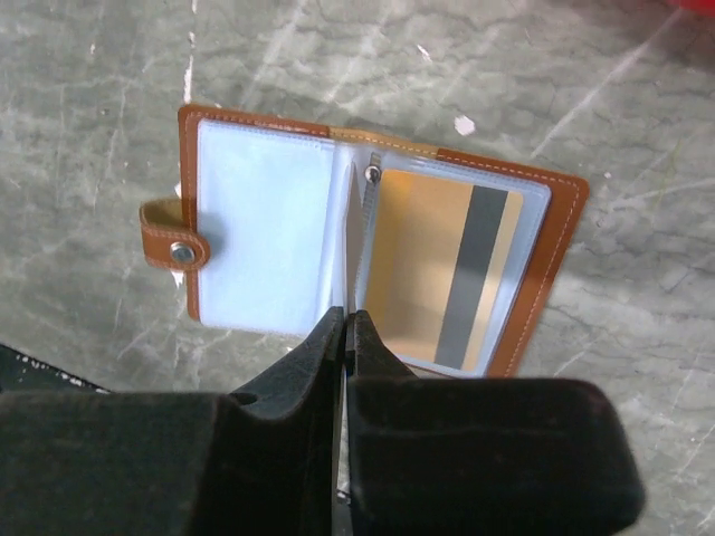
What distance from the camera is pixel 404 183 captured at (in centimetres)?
17.2

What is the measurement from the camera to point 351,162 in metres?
0.173

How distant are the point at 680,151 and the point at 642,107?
0.81 inches

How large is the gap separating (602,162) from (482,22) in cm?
6.6

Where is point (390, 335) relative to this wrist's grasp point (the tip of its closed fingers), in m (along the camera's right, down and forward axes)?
(0.015, 0.016, 0.055)

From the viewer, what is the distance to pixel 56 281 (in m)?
0.259

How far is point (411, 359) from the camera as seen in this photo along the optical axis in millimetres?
208

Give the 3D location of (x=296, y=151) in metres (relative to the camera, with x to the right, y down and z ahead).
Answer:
(-0.028, -0.047, 0.180)

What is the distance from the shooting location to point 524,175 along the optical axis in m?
0.164

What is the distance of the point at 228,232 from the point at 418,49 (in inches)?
4.46

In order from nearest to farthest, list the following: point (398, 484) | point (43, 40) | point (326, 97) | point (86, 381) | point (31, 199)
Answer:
point (398, 484) → point (326, 97) → point (43, 40) → point (31, 199) → point (86, 381)

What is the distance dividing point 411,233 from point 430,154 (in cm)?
3.3

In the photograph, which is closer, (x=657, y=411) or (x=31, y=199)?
(x=657, y=411)

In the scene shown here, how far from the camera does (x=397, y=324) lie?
0.201 metres

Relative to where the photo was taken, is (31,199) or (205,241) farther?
(31,199)

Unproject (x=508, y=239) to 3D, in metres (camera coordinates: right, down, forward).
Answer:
(0.057, -0.010, 0.175)

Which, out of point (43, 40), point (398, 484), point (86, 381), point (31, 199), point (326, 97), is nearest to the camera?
point (398, 484)

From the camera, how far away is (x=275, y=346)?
0.769ft

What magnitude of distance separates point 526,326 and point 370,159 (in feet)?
0.322

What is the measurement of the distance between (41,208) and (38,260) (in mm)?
37

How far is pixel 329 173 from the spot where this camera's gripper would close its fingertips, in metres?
0.063

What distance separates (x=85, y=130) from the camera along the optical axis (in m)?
0.210

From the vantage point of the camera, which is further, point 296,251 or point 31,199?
point 31,199

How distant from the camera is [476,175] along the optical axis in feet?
0.546

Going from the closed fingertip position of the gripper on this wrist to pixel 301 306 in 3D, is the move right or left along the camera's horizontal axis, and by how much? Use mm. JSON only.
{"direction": "left", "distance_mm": 28}

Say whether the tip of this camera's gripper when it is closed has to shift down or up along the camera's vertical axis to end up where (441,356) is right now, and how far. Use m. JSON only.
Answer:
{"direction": "down", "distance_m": 0.026}

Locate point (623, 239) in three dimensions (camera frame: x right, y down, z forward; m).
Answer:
(0.099, -0.010, 0.167)
